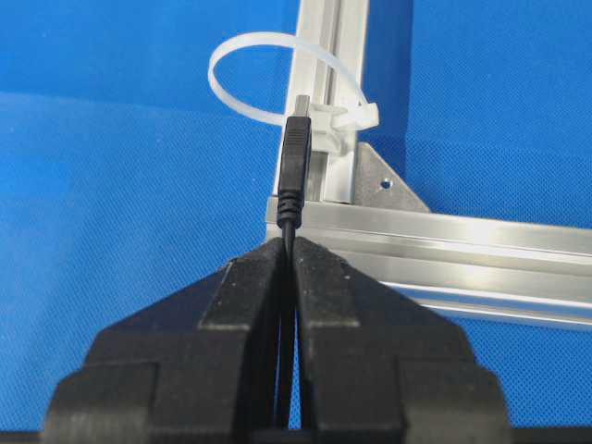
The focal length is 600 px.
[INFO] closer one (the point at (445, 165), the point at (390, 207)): point at (390, 207)
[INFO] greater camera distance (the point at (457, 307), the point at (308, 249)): point at (457, 307)
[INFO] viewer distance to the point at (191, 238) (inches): 9.5
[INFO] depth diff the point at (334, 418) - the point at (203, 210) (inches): -7.1
